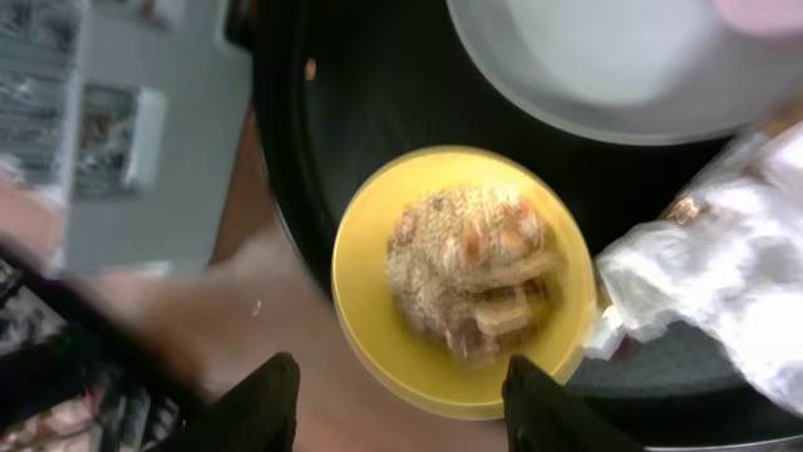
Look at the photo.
Please estimate the fingertips' distance from the plate at (629, 63).
6.9 inches

Please estimate the fingertips' distance from the rack at (113, 126).
8.4 inches

